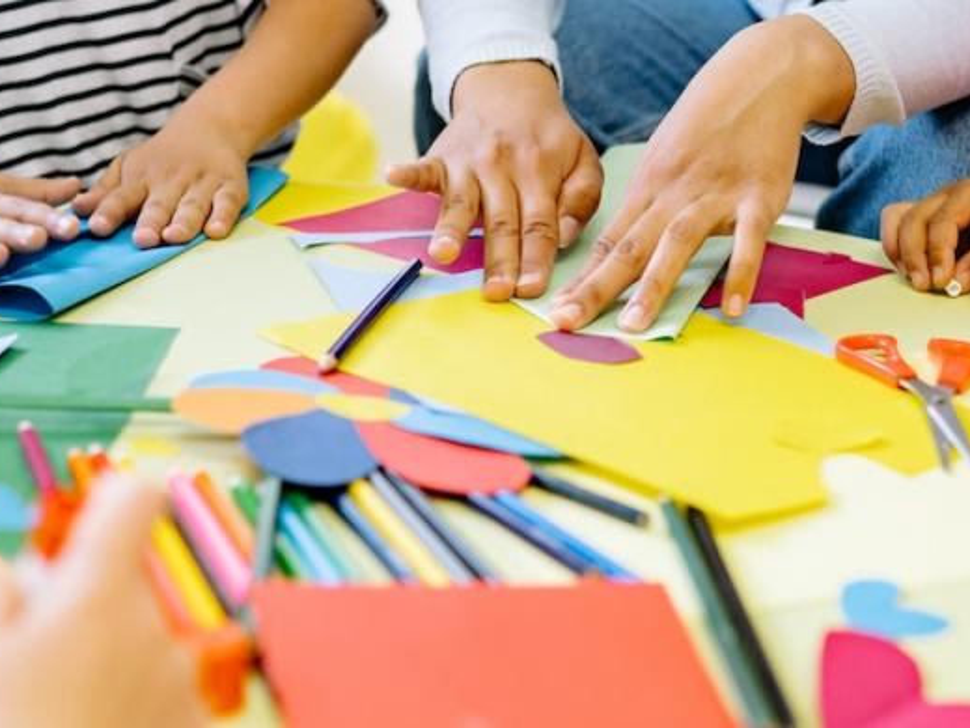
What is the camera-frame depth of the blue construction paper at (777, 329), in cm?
73.2
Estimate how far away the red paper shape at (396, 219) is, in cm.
88.4
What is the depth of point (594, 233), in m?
0.79
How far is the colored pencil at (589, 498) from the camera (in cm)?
53.3
